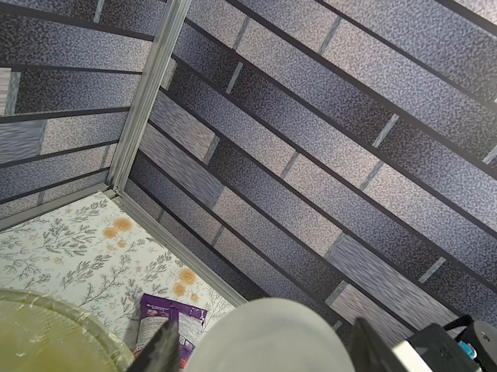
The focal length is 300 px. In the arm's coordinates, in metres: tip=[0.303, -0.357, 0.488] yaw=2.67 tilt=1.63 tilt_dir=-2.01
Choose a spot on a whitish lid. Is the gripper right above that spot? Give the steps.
Whitish lid: pixel (269, 367)
Going straight down, the gripper lands at: (261, 331)
Offset right in the image ≈ 0.001 m
Offset up in the image ≈ -0.012 m
Image right, in the arm's axes = (cos(yaw), sin(yaw)) = (cos(2.67), sin(2.67)) = (-0.891, 0.454)
Image up, in the arm's axes = (-sin(yaw), cos(yaw)) = (-0.454, -0.891)
Move = offset right × image right + offset up × image up = 0.001 × (-0.891, 0.454) + (-0.012) × (-0.454, -0.891) = (0.005, 0.011) m
New position = tip + move = (0.303, -0.357) + (0.005, 0.011) = (0.308, -0.346) m
Length of the move = √(0.005² + 0.011²) = 0.012 m
Lined up (within 0.02 m)? 0.012 < 0.02, so yes
